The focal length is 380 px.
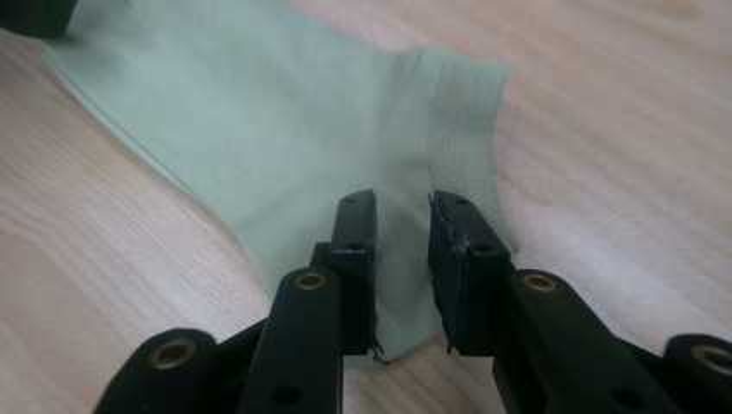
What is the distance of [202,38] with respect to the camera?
13.2cm

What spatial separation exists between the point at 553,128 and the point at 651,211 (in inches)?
1.63

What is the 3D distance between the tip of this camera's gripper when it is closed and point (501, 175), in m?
0.043

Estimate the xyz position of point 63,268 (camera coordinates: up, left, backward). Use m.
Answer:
(-0.020, 0.100, -0.123)

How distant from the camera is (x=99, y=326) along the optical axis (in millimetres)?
118

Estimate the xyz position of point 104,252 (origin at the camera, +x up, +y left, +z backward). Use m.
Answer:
(-0.015, 0.086, -0.123)

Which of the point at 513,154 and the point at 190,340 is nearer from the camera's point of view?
the point at 190,340

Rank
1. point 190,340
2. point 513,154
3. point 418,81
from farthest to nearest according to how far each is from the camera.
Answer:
point 513,154 > point 418,81 > point 190,340

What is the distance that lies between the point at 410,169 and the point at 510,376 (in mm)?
57

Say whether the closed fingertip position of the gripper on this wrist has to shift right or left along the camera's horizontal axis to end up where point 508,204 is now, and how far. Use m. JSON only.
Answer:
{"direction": "right", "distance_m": 0.038}

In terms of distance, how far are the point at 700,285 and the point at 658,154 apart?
44 mm

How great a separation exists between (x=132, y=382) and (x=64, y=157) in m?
0.116

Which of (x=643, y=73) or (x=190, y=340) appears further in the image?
(x=643, y=73)

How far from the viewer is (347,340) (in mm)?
77

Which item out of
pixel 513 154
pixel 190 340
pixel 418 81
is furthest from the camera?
pixel 513 154

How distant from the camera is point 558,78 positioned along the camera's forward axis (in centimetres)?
13.4

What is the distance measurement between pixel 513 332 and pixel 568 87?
103 mm

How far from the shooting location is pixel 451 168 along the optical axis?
10.2cm

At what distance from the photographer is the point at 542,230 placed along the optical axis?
12.1cm

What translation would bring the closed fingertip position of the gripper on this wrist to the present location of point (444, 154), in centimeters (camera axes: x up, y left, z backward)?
(2.1, -1.3, 0.9)

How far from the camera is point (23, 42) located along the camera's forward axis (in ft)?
0.472

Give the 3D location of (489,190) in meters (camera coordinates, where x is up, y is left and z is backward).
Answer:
(0.004, -0.034, -0.102)

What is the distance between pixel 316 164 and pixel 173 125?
0.048 m

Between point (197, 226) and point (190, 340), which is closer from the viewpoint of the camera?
point (190, 340)

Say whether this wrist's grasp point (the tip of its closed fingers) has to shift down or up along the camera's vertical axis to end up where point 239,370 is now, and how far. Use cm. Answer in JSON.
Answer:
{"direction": "down", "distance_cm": 2.2}

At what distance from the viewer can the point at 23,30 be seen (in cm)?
11.9

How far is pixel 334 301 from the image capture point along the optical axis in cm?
6.5
